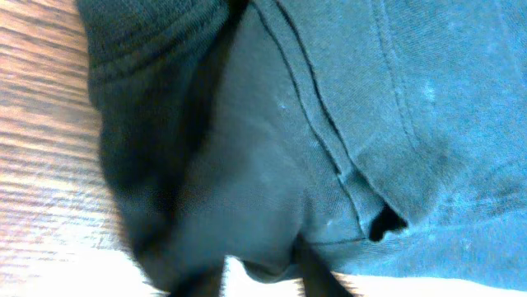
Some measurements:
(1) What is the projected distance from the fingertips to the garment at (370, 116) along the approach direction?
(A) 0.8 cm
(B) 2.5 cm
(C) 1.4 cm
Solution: B
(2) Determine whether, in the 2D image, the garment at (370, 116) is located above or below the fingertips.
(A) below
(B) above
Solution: B
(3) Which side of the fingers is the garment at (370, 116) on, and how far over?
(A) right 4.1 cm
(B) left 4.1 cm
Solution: A
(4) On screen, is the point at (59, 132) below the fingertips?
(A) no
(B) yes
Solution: A
